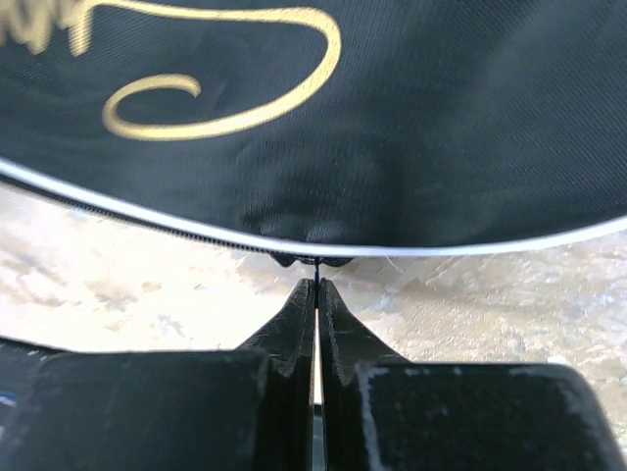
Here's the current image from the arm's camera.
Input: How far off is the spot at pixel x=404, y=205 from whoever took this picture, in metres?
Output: Roughly 0.118 m from the viewpoint.
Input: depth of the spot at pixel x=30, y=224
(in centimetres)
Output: 19.3 cm from the camera.
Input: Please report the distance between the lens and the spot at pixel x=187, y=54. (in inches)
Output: That's 4.7 in.
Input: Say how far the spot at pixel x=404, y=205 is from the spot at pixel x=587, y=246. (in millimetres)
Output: 65 mm
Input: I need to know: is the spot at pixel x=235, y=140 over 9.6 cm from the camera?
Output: yes
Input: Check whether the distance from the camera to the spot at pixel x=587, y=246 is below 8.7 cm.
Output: no
